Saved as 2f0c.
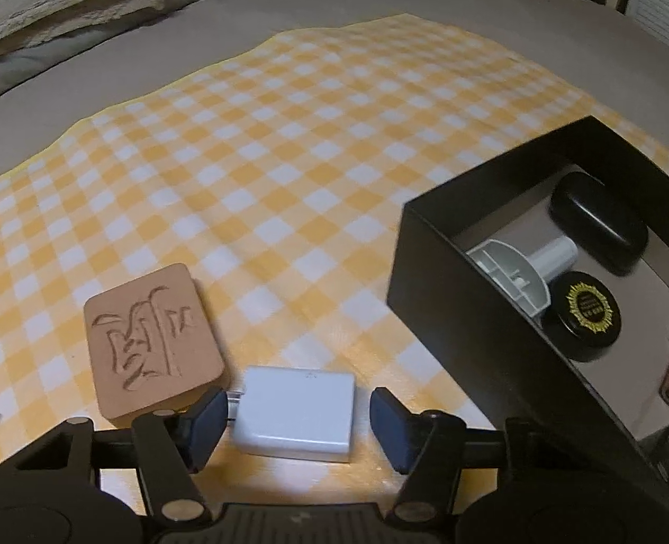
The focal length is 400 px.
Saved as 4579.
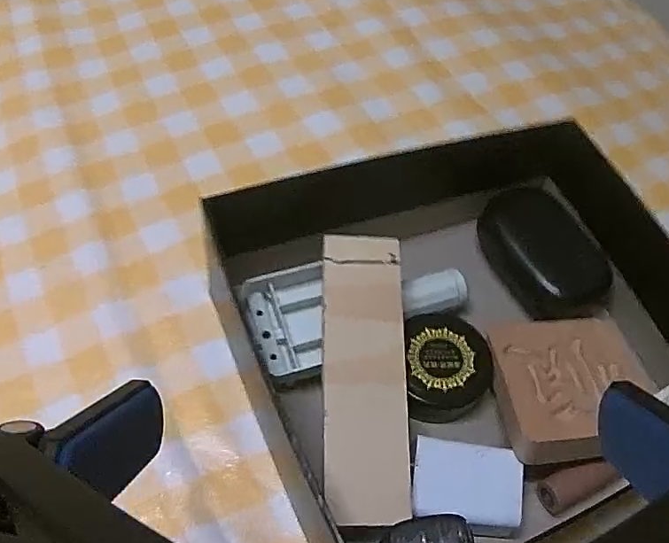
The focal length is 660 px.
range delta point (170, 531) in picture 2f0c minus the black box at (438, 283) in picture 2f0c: -10.4 cm
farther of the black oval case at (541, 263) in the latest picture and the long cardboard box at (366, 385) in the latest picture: the black oval case
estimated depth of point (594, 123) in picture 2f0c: 22.1 cm
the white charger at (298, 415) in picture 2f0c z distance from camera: 14.7 cm
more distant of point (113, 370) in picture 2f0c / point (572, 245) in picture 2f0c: point (572, 245) in picture 2f0c
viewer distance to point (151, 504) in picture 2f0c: 5.7 cm
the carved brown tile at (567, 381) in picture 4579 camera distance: 27.6 cm
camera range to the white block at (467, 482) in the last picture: 25.1 cm
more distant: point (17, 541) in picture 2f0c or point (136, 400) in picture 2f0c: point (136, 400) in picture 2f0c
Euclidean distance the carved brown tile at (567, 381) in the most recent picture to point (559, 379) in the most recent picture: 0.4 cm
